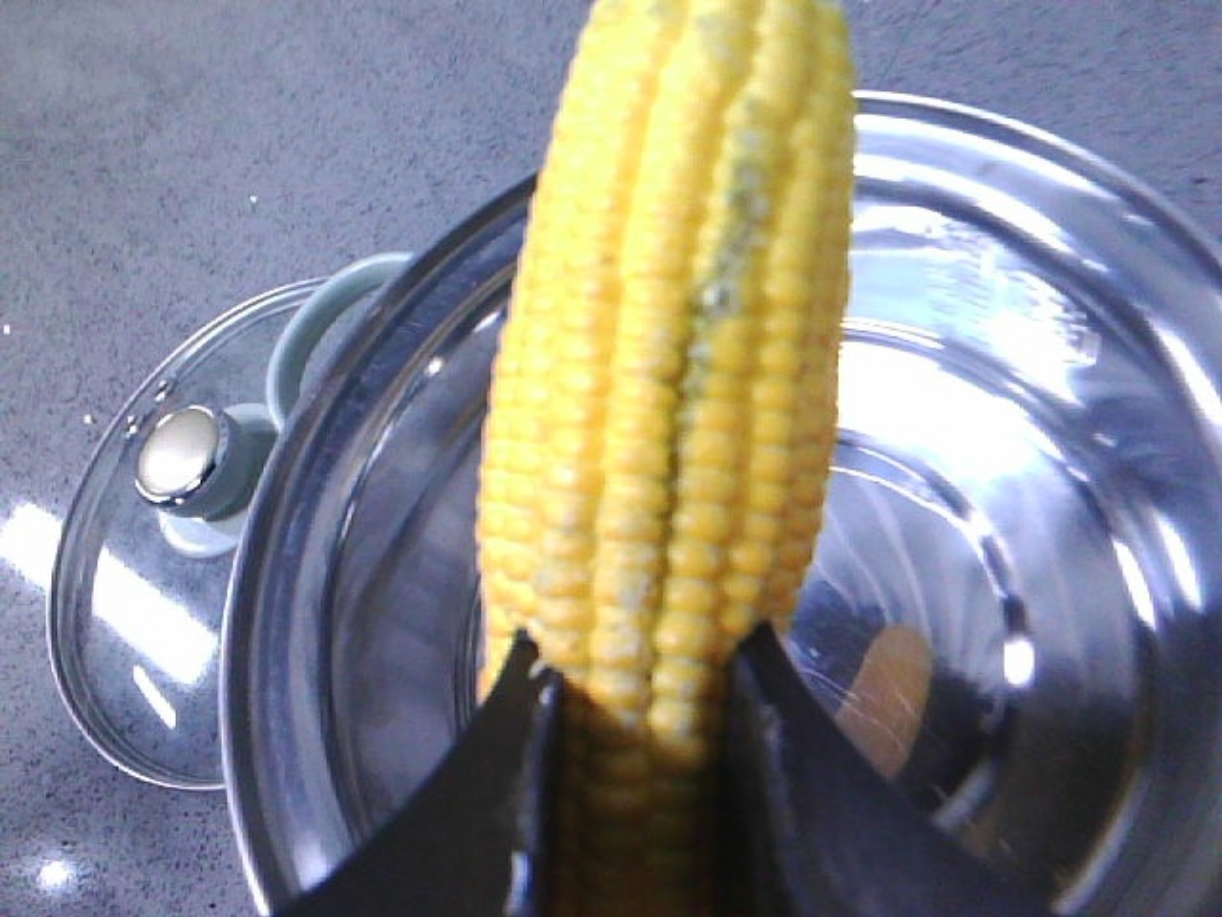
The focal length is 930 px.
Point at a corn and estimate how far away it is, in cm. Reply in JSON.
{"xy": [659, 430], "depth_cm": 9.1}
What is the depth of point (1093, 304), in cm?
20.4
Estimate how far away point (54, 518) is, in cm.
46.1
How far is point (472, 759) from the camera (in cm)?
8.3
